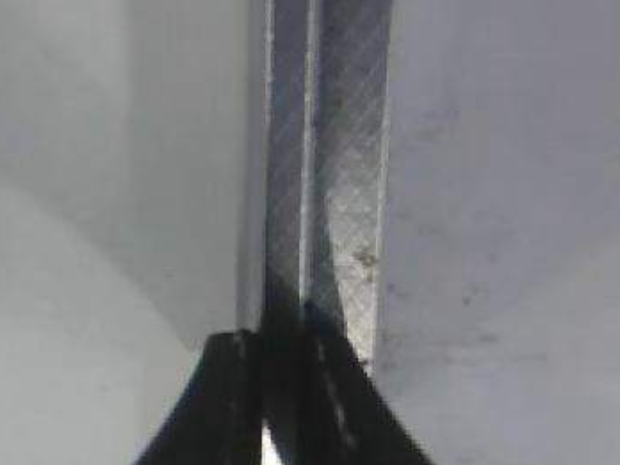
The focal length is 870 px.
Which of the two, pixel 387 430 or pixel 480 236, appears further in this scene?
pixel 480 236

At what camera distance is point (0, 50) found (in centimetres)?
11.1

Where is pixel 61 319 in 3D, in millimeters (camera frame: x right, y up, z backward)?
(-36, -13, -128)

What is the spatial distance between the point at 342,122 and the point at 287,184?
0.012 m

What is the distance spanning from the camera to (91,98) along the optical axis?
11.6 cm

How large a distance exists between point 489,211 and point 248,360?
0.155 feet

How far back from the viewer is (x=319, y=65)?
123mm

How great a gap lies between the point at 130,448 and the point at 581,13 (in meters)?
0.094

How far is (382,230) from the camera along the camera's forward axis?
132 millimetres

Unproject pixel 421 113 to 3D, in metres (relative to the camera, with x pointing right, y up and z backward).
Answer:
(0.016, 0.017, -0.128)

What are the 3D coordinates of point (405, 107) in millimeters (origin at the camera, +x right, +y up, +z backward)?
(14, 18, -127)

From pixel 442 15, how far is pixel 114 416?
7.8cm

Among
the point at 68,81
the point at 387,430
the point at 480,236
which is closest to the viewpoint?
the point at 387,430

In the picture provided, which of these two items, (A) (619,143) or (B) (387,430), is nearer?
(B) (387,430)

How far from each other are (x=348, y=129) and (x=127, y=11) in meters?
0.035

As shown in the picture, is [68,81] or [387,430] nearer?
[387,430]

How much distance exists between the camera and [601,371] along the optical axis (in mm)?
147

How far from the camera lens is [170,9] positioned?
113mm

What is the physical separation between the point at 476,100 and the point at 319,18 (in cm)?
2.6

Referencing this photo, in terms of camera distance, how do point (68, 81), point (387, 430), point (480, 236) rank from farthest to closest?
1. point (480, 236)
2. point (68, 81)
3. point (387, 430)

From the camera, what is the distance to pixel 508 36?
0.126m

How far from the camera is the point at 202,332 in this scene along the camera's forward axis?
0.437ft

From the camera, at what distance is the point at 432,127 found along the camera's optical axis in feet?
0.421
